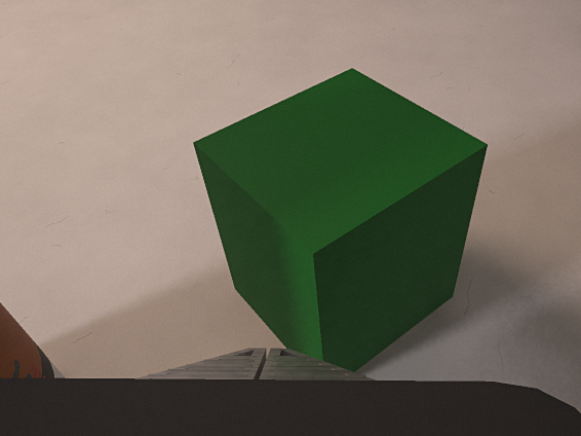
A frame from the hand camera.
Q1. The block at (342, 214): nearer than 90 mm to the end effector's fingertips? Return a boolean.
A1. True

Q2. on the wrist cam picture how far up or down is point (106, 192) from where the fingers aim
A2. Up 28 mm.

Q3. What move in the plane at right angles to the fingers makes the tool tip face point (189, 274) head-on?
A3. Left 36 mm, then up 1 mm.

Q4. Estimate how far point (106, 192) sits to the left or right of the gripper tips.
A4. Left 81 mm.

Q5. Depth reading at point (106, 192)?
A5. ~228 mm.

